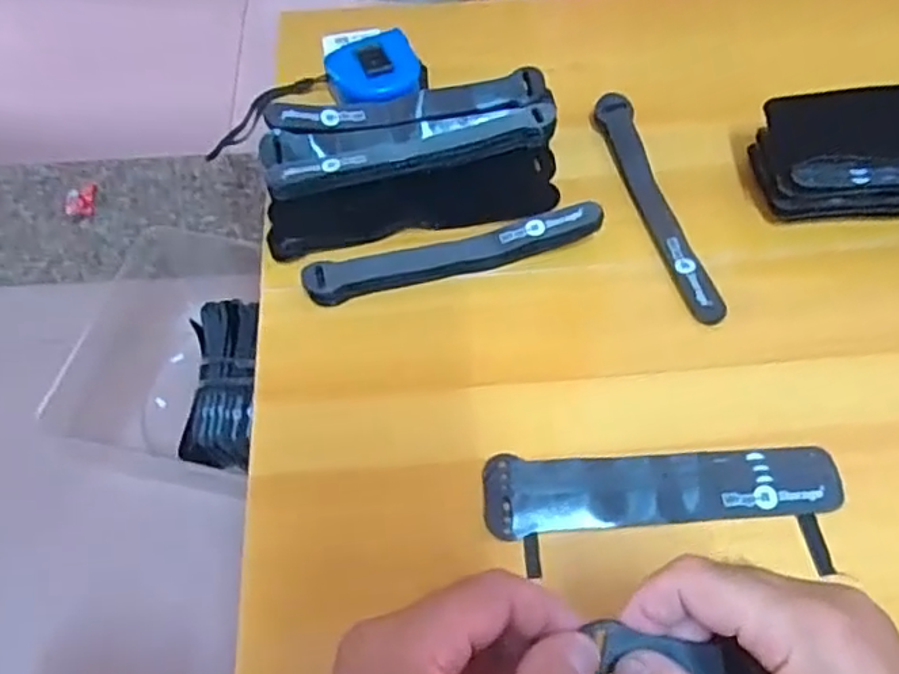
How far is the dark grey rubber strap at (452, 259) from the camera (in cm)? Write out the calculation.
Edge pixels: (303, 288), (603, 221)
Actual size ≈ 20.2 cm
Apparent size = √((603 - 303)² + (288 - 221)²) = 307 px
Focal length ≈ 780 px
Distance from the camera = focal length · actual size / apparent size = 780 · 20.2 / 307 = 51.3 cm
